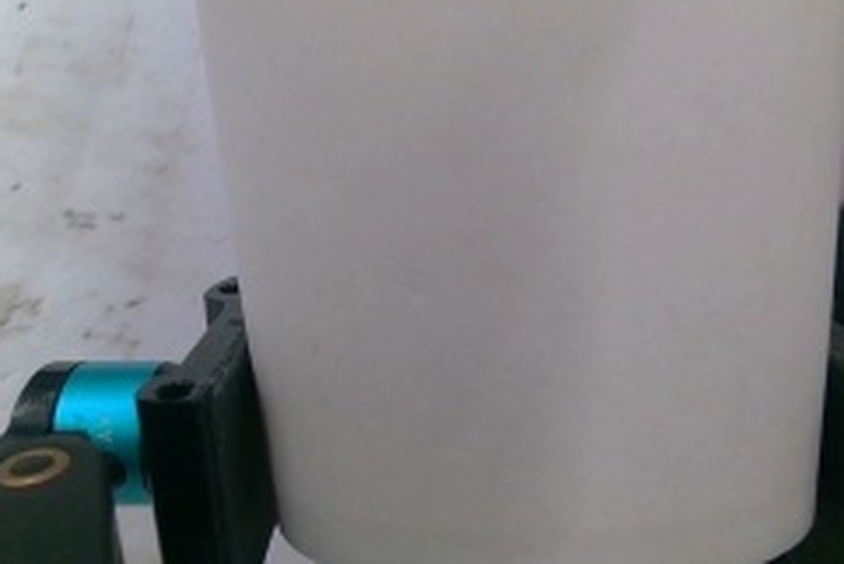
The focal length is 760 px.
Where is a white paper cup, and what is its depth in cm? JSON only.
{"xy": [523, 225], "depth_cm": 6.6}
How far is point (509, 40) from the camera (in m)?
0.062
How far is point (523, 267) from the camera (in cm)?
6.7
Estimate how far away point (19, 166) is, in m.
0.216
